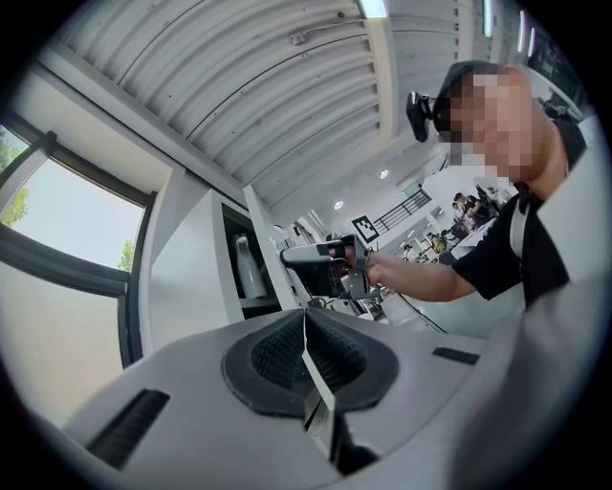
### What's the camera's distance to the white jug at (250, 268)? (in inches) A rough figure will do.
That's 14 inches.

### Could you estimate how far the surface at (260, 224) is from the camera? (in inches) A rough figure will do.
I'd say 9 inches.

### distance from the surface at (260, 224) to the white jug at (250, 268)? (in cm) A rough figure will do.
I get 19 centimetres.

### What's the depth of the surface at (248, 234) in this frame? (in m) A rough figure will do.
Maybe 0.43 metres.

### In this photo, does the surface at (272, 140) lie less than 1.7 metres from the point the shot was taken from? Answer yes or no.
Yes.

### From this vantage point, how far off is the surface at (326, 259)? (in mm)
Roughly 220 millimetres from the viewpoint.

